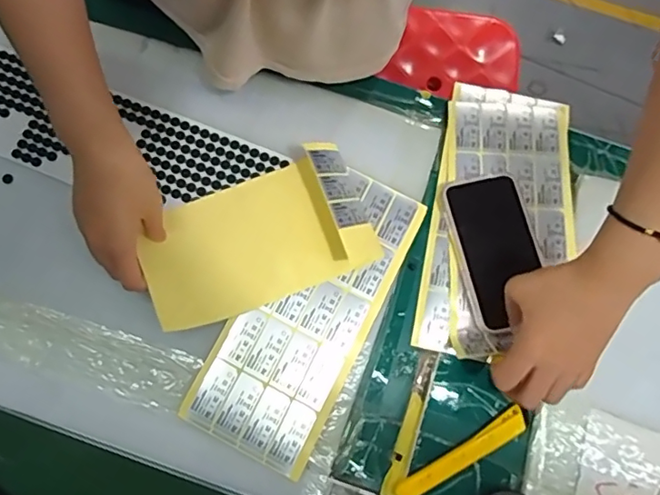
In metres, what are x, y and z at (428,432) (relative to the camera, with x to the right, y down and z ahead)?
(0.087, 0.167, 0.504)

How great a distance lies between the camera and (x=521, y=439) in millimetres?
516

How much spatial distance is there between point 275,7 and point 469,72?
574 mm

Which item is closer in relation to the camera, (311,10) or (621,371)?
(311,10)

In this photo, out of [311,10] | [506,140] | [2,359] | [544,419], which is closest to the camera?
[311,10]

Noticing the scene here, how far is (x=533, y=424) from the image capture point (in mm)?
516

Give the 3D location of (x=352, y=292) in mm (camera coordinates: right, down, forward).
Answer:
(19, 42, 516)

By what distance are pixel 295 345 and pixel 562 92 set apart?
4.111 ft

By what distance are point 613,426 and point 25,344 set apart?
0.537m

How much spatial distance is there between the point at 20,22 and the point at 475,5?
1.346 metres

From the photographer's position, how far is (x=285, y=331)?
50.0 cm

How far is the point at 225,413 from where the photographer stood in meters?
0.475

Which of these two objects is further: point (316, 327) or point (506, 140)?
point (506, 140)

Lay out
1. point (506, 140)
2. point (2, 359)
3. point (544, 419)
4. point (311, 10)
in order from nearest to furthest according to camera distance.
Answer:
1. point (311, 10)
2. point (2, 359)
3. point (544, 419)
4. point (506, 140)

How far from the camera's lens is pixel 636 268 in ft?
1.373

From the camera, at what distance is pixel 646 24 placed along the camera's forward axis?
61.19 inches

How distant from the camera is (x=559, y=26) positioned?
1479 mm

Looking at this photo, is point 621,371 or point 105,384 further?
point 621,371

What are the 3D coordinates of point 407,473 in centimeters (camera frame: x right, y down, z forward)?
(6.7, 20.1, 49.4)

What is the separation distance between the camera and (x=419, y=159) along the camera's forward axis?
55.4 centimetres

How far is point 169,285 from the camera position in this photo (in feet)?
1.595

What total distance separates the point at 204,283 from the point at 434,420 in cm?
24.5

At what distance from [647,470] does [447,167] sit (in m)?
0.324
